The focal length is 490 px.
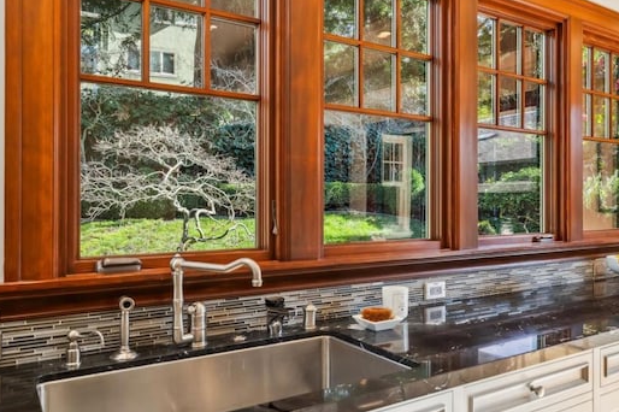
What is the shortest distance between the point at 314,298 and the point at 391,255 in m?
0.38

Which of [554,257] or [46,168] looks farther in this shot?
[554,257]

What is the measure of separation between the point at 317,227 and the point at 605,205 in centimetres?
216

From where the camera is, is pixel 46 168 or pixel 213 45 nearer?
pixel 46 168

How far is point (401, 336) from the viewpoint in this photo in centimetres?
168

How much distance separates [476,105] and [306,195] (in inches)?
40.2

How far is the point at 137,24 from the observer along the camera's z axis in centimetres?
162

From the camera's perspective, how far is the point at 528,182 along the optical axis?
2.64 metres

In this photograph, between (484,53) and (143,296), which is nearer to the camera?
(143,296)

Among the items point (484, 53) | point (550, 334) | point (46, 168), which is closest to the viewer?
point (46, 168)

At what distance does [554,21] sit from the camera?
262 cm

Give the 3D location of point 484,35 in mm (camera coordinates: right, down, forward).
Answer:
(897, -872, 2460)

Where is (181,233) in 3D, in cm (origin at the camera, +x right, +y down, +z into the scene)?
(-43, 9, 170)

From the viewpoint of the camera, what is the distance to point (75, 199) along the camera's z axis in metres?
1.51

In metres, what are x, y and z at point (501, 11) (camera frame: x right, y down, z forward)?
(0.99, -1.00, 2.46)

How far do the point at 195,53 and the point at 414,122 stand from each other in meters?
1.03

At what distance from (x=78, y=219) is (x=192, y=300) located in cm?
42

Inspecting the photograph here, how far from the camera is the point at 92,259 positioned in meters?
1.54

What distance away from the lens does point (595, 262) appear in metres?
2.81

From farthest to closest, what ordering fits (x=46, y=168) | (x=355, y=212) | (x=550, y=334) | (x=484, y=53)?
1. (x=484, y=53)
2. (x=355, y=212)
3. (x=550, y=334)
4. (x=46, y=168)

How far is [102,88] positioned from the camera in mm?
1564

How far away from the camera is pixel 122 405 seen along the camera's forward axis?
140cm

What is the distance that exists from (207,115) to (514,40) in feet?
5.80
